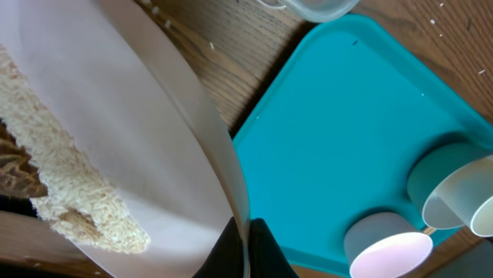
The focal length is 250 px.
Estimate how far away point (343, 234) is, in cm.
38.3
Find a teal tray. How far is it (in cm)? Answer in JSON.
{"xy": [357, 110], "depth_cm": 26.8}
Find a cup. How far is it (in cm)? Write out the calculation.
Position in the image: (387, 247)
Edges: (344, 245), (432, 245)
Span in the image = 432 - 344 = 88 px
Actual span: about 12.1 cm
Depth = focal length * actual span / span in the image = 250 * 12.1 / 88 = 34.4 cm
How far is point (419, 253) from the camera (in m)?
0.36
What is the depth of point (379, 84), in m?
0.26
